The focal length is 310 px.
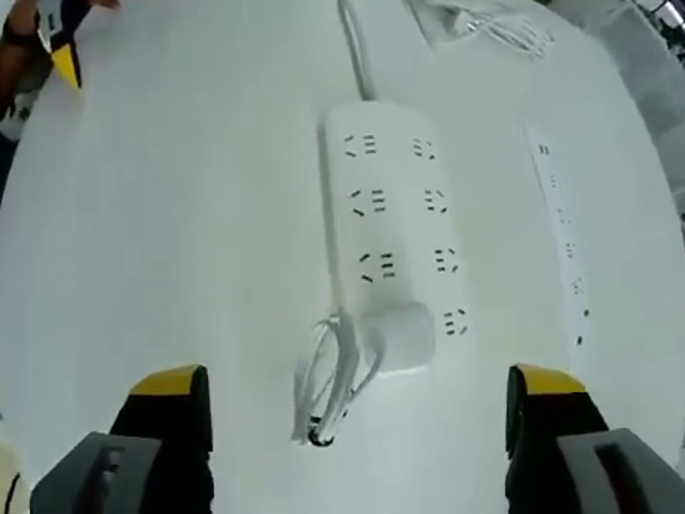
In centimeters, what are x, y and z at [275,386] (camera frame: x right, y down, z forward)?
(-4.7, 9.0, 20.1)

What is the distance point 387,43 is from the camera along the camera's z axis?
288 mm

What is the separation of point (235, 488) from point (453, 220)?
267mm

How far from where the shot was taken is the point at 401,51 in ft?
0.950

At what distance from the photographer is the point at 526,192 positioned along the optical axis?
0.285 m

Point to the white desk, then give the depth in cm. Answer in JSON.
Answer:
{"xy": [167, 253], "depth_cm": 20.2}

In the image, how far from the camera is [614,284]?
299mm

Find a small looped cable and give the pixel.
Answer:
(323, 386)

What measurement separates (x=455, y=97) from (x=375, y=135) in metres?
0.141

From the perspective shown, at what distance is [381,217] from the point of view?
21.0 cm

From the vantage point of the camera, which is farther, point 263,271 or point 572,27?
point 572,27

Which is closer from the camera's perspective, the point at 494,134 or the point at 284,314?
the point at 284,314

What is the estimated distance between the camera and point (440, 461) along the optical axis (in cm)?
21.1

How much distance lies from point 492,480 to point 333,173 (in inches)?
12.24

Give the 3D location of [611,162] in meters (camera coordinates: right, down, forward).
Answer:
(0.441, -0.148, 0.357)

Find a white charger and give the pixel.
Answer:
(397, 334)

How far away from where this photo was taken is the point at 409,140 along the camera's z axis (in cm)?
22.9

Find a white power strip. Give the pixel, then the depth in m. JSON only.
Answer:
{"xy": [397, 231], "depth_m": 0.210}

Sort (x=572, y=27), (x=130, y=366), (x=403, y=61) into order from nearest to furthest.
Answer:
1. (x=130, y=366)
2. (x=403, y=61)
3. (x=572, y=27)

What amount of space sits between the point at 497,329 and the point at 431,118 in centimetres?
20.7

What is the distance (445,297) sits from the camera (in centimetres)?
20.8
